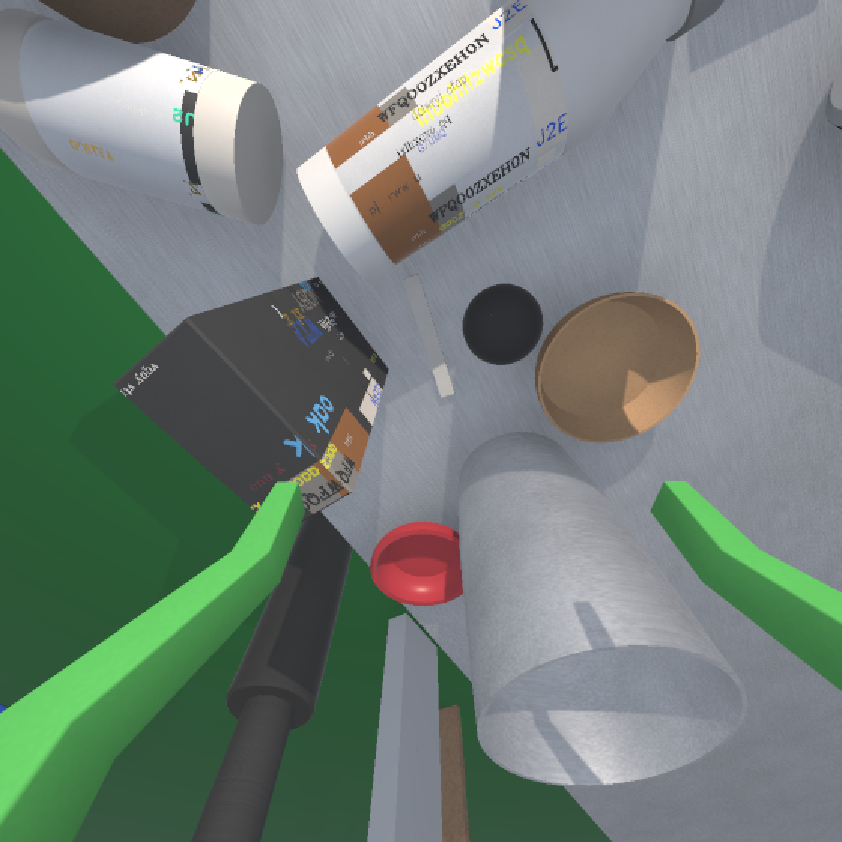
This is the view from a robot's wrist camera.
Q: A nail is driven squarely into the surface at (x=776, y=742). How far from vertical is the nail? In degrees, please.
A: 0°
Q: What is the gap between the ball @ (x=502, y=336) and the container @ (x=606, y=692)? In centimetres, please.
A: 5.5 centimetres
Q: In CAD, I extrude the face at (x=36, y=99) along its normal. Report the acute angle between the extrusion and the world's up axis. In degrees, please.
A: 8°
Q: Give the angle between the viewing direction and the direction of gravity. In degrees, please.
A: 26°
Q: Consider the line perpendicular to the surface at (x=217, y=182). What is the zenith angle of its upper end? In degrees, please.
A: 32°
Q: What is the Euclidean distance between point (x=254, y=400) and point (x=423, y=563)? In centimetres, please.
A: 23.8 centimetres
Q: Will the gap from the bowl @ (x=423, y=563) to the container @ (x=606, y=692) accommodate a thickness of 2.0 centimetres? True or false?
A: false
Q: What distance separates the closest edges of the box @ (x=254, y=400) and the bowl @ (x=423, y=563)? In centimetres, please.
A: 10.3 centimetres
